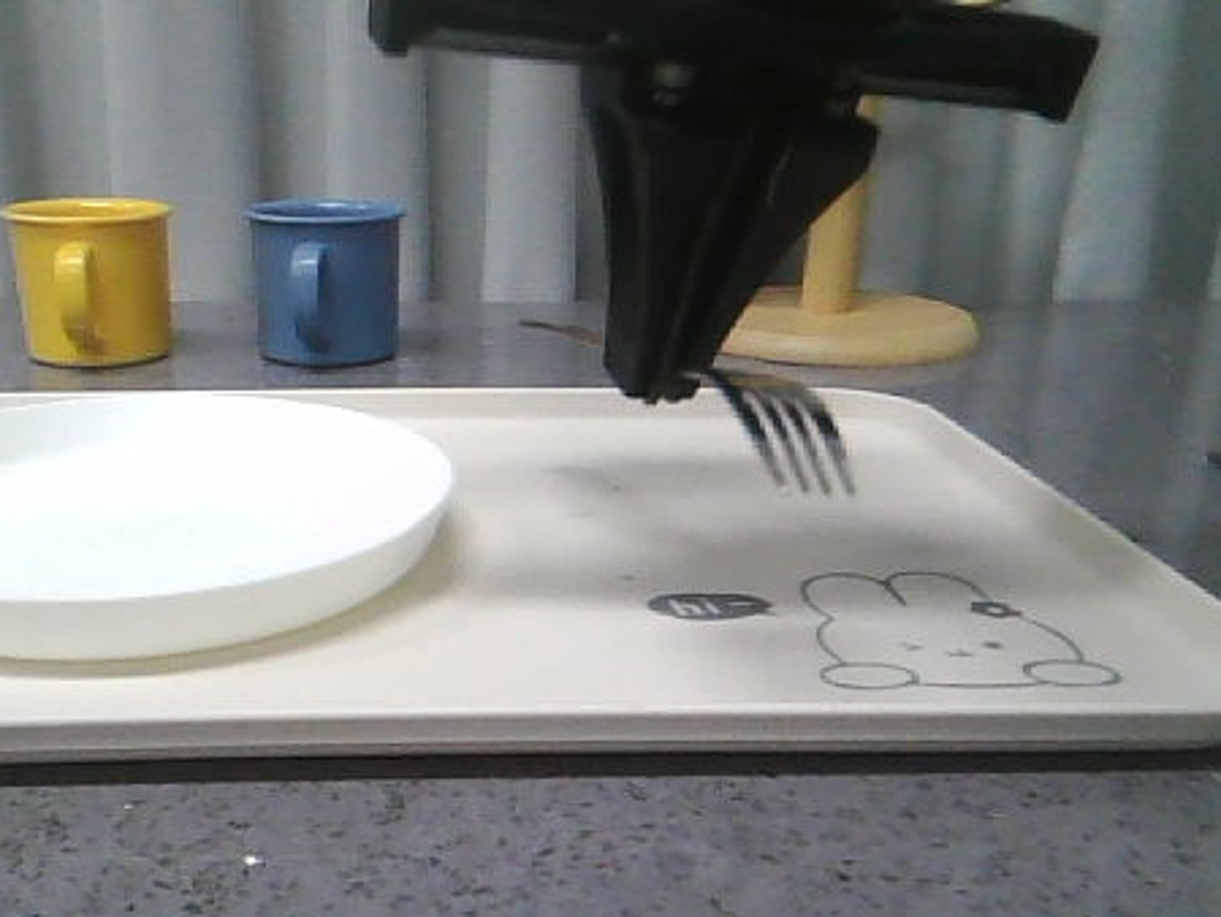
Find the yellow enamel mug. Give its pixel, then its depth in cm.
(90, 269), 58.6 cm
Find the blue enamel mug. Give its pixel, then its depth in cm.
(324, 264), 58.7 cm
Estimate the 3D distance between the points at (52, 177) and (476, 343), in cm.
27.8
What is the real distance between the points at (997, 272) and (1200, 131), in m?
0.138
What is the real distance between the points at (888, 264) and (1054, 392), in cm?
13.0
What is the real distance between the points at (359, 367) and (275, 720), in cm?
38.0
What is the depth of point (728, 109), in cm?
28.2
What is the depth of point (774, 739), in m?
0.267
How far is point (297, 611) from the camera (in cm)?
31.9
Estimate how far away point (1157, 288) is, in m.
0.848
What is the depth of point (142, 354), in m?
0.615
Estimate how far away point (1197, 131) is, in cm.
80.6
